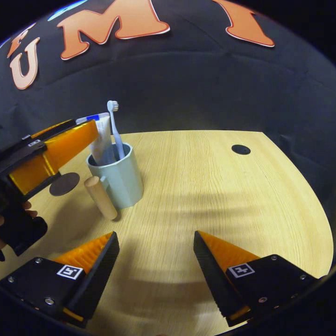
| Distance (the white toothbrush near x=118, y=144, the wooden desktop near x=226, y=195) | 20.9 centimetres |
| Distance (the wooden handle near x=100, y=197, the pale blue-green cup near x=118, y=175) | 4.7 centimetres |
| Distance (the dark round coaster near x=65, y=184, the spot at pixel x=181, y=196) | 28.8 centimetres |
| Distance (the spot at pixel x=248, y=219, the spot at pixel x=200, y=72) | 40.2 centimetres |
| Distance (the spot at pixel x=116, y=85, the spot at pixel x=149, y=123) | 17.8 centimetres |
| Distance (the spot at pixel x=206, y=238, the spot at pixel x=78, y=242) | 19.8 centimetres |
